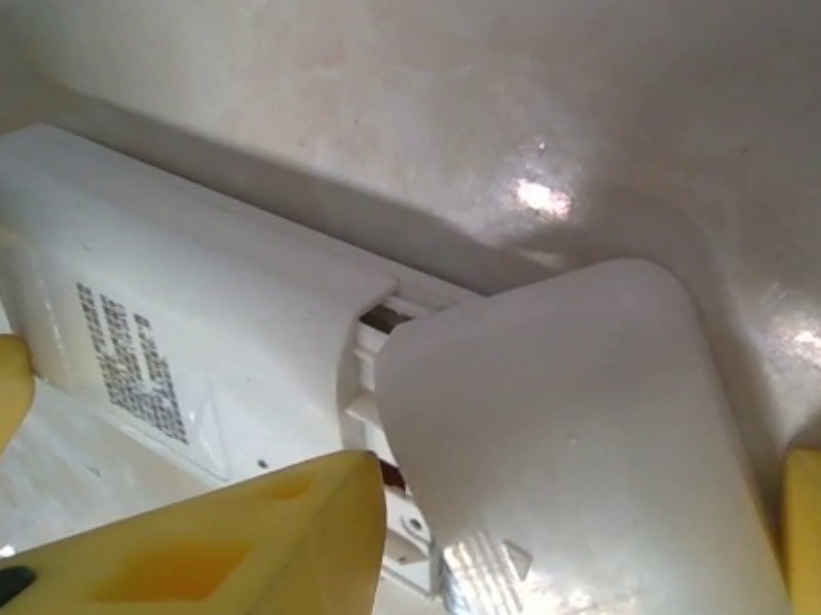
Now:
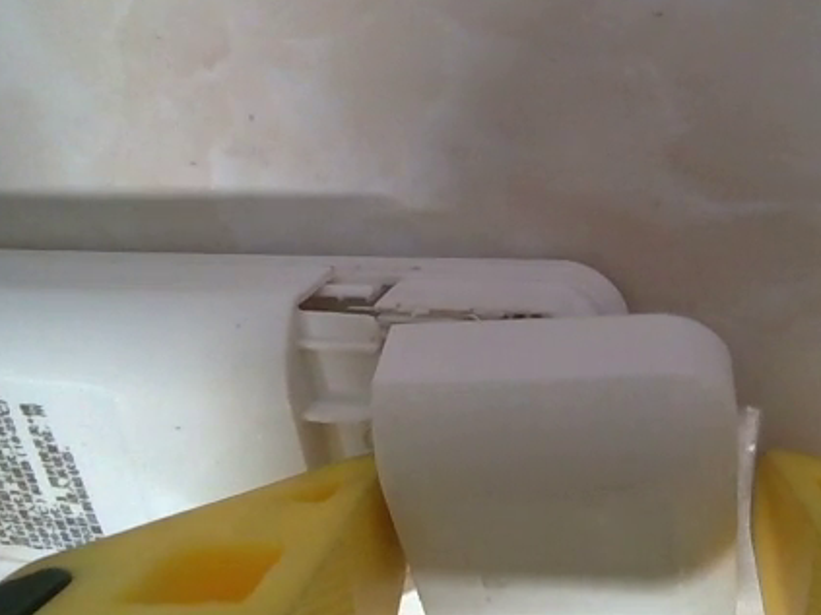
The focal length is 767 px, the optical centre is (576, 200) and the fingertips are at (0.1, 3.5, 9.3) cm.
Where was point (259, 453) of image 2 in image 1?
[307, 418]
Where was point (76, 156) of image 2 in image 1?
[207, 105]
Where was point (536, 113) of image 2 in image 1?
[609, 199]
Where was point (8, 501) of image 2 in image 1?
[118, 376]
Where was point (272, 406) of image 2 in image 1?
[323, 389]
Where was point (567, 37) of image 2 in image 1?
[653, 143]
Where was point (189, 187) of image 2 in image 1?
[295, 161]
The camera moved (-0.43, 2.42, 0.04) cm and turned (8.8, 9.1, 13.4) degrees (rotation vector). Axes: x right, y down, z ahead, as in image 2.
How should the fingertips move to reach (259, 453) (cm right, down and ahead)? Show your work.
Same point in image 1: (307, 418)
Lens distortion: small
Corrected for the turn = (307, 418) rotated by (-8.8, -9.1, -13.4) degrees = (221, 654)
Shift in y = 654 - 453 = 201 px
Pixels from centre = 654 - 200 = 454 px
Depth = (focal length × move down - pixels from centre × move ahead) / shift = (767 × 2.42 - 454 × 0.04) / 201 = (1856.14 - 18.16) / 201 = 1837.98 / 201 = 9.1 cm
Right of the camera = (x - centre x) × depth / focal length = (259 - 576) × 9.1 / 767 = -3.8 cm
Down from the camera = (y - centre y) × depth / focal length = (453 - 200) × 9.1 / 767 = 3.0 cm
Offset = (right, down, depth) - fingertips = (-3.8, 3.0, 9.1) - (0.1, 3.5, 9.3) = (-3.9, -0.5, -0.2) cm
Would closing now pinch that exact spot? maybe
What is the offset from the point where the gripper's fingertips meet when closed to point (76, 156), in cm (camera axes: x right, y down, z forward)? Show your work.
Same point in image 1: (207, 105)
Lens distortion: small
Corrected for the turn = (207, 105) rotated by (-8.8, -9.1, -13.4) degrees = (44, 331)
Shift in y = 331 - 156 = 175 px
Pixels from centre = 331 - 200 = 131 px
Depth = (focal length × move down - pixels from centre × move ahead) / shift = (767 × 2.42 - 131 × 0.04) / 175 = (1856.14 - 5.24) / 175 = 1850.9 / 175 = 10.6 cm
Right of the camera = (x - centre x) × depth / focal length = (76 - 576) × 10.6 / 767 = -6.9 cm
Down from the camera = (y - centre y) × depth / focal length = (156 - 200) × 10.6 / 767 = -0.6 cm
Offset = (right, down, depth) - fingertips = (-6.9, -0.6, 10.6) - (0.1, 3.5, 9.3) = (-7.0, -4.1, 1.3) cm
Would closing now pinch that exact spot? no
